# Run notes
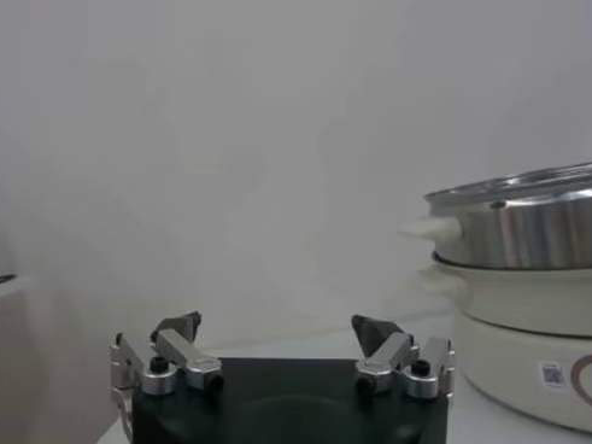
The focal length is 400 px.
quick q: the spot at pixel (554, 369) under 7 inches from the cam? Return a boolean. false
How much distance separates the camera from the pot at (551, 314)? about 14.1 inches
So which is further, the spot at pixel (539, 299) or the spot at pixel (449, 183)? the spot at pixel (449, 183)
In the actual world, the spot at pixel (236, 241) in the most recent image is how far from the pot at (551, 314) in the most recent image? about 19.2 inches
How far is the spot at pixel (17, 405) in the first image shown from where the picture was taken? about 30.9 inches
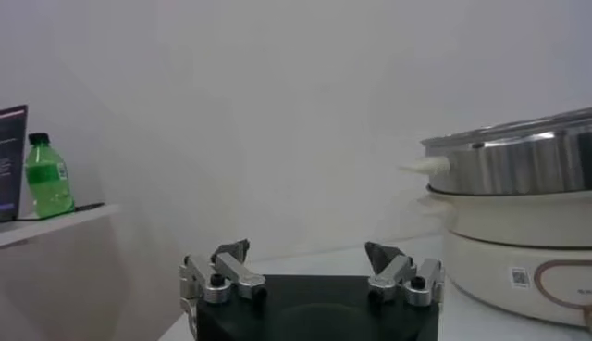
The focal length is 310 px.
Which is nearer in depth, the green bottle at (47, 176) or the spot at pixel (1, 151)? the green bottle at (47, 176)
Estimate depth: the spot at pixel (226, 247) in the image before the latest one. about 28.3 inches
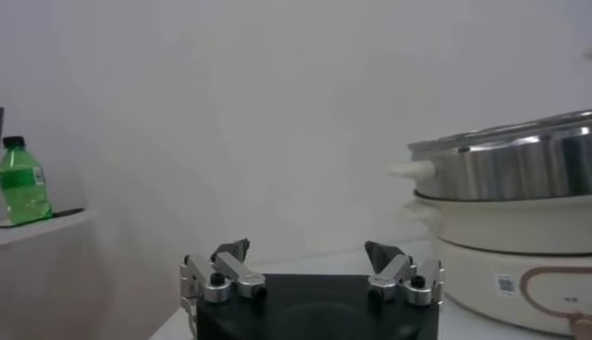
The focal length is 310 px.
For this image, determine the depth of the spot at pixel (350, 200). about 26.9 inches
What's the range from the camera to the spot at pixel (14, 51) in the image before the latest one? about 30.9 inches
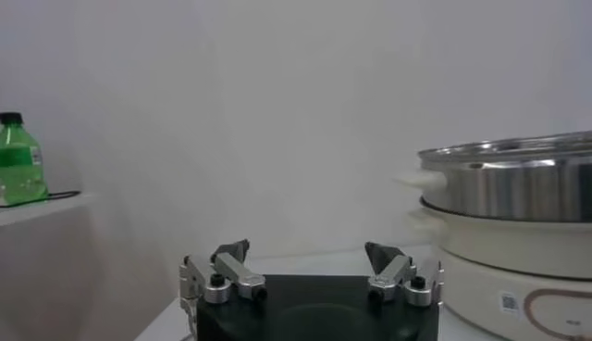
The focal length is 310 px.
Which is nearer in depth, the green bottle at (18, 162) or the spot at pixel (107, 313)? the green bottle at (18, 162)
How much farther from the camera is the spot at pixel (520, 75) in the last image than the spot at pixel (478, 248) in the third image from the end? 9.1 inches
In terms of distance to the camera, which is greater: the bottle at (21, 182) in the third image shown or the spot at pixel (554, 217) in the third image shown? the bottle at (21, 182) in the third image shown
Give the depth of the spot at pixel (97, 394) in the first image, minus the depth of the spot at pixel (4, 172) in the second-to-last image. 8.4 inches
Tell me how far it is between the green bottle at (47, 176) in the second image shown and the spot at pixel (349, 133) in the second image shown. about 24.2 inches
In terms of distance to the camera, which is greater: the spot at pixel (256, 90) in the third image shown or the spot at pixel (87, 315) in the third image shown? the spot at pixel (87, 315) in the third image shown
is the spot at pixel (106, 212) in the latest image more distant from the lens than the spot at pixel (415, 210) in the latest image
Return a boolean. true
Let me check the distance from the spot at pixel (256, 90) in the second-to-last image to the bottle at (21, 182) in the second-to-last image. about 19.0 inches
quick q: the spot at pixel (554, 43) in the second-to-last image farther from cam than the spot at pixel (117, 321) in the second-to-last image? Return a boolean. false
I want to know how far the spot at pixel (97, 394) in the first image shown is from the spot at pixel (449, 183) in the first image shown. about 30.8 inches
